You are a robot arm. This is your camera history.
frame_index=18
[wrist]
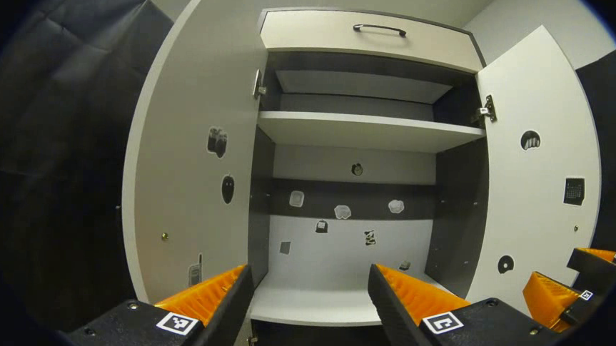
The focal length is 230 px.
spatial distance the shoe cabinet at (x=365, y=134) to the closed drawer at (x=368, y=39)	0.228 meters
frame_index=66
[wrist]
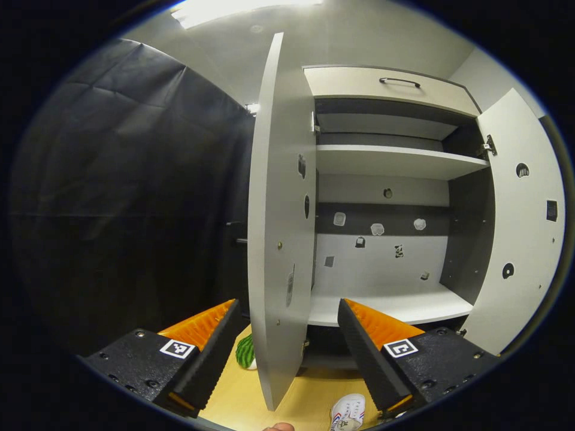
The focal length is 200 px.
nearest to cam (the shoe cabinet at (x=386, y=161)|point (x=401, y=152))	Point (x=401, y=152)
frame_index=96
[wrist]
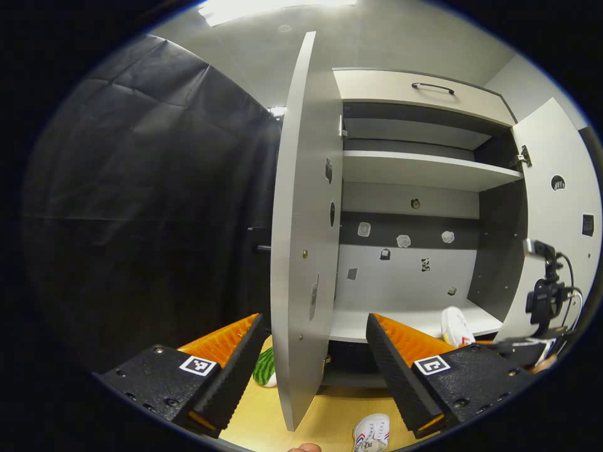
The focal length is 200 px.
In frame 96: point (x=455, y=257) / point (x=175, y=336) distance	0.907 meters
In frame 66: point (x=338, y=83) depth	0.357 meters
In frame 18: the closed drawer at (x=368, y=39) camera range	0.377 meters
